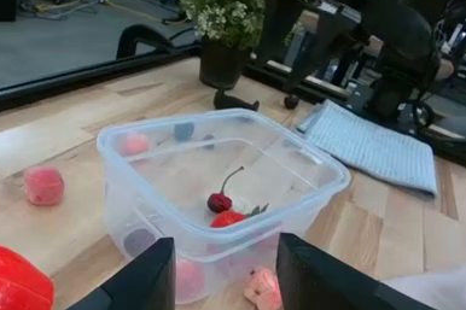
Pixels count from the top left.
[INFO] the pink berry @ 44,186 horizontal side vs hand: left
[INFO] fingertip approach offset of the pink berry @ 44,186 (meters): 0.187
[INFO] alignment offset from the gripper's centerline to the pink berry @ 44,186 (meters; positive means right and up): [-0.123, -0.049]
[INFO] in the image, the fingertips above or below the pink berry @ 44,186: below
